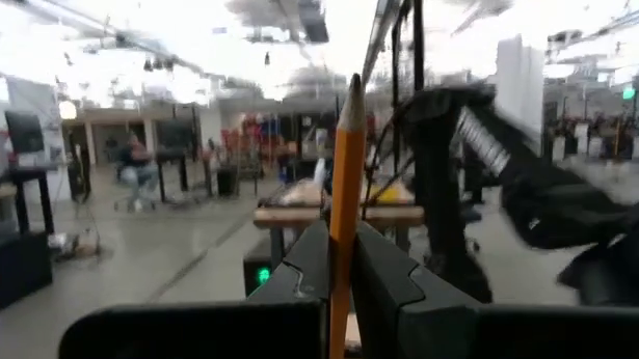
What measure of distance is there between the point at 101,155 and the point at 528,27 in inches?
241.74

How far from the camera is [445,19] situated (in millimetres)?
4385

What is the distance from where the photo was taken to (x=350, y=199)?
86mm

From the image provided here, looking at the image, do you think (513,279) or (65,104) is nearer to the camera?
(513,279)

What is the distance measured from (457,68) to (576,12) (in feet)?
5.331

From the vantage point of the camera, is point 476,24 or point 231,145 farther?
point 231,145

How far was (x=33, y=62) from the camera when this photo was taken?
12.866 ft

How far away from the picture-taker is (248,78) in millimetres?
5036

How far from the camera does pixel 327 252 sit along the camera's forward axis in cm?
8.2

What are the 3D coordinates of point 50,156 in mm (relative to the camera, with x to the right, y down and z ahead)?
(-2717, -236, 3350)

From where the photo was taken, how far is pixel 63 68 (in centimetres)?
445.8

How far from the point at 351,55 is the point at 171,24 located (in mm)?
2545

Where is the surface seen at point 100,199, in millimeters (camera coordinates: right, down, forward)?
(-3274, 303, 4970)

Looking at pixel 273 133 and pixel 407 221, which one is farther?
pixel 273 133

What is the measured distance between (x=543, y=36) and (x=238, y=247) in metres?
4.569

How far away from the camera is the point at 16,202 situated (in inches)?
116.80

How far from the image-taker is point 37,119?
3.268 m
